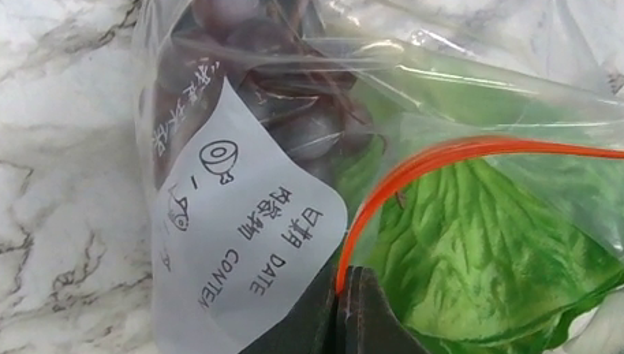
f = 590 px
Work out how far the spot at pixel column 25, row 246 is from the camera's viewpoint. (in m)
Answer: 0.252 m.
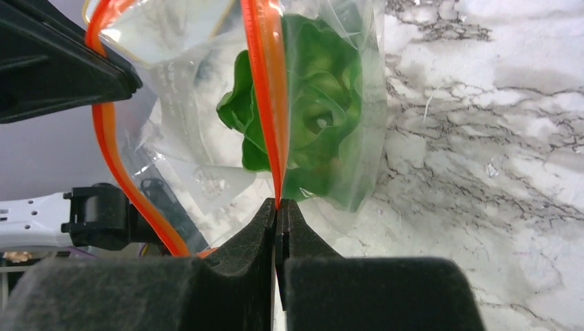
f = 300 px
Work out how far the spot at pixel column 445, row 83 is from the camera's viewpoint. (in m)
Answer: 0.278 m.
